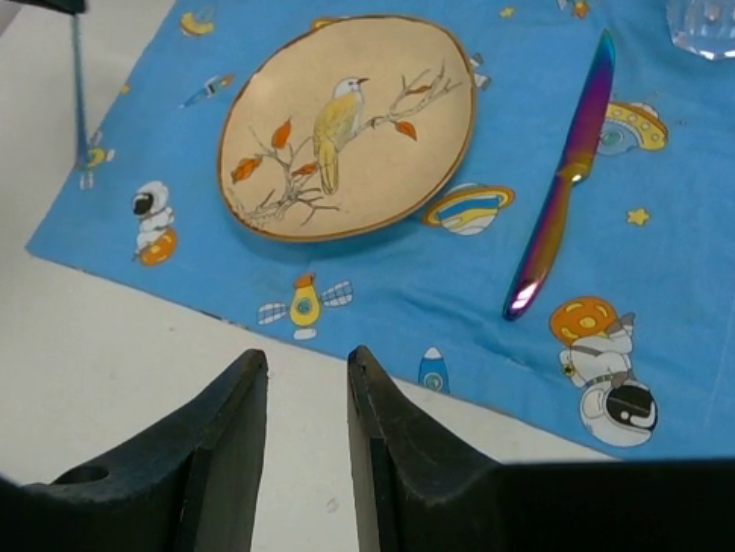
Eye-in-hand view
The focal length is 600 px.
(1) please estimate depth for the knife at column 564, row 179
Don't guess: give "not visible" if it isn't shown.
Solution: 37.5 cm
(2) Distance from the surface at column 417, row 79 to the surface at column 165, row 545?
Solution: 42.1 cm
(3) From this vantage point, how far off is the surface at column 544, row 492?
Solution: 3.3 cm
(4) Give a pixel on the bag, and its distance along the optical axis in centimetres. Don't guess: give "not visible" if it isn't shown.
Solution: not visible
